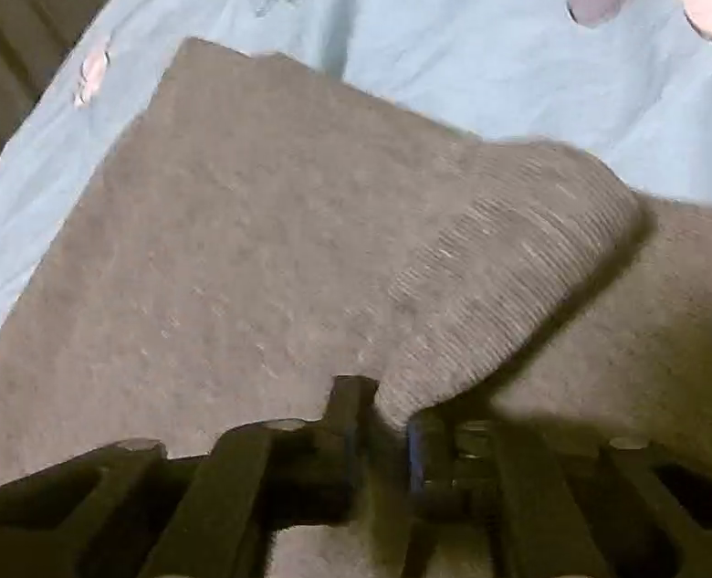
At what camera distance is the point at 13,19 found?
1.064 m

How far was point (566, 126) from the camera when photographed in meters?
0.208

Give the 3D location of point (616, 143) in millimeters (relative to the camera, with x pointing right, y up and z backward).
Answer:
(79, 43, -194)

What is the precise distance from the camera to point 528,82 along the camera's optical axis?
0.226 m

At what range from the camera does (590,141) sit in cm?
20.0

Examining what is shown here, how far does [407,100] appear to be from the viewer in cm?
25.5

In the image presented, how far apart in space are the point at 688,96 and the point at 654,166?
2.8 centimetres

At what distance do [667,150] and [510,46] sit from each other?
0.084 m

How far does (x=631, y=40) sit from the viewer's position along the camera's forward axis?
0.688ft

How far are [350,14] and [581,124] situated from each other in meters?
0.149

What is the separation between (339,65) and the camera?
0.955 feet

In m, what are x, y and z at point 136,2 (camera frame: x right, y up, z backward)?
(-0.172, 0.218, -0.478)

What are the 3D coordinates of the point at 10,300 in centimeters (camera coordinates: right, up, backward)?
(-19.3, -0.9, -34.9)

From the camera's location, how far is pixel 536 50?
233mm

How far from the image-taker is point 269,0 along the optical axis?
36.9cm
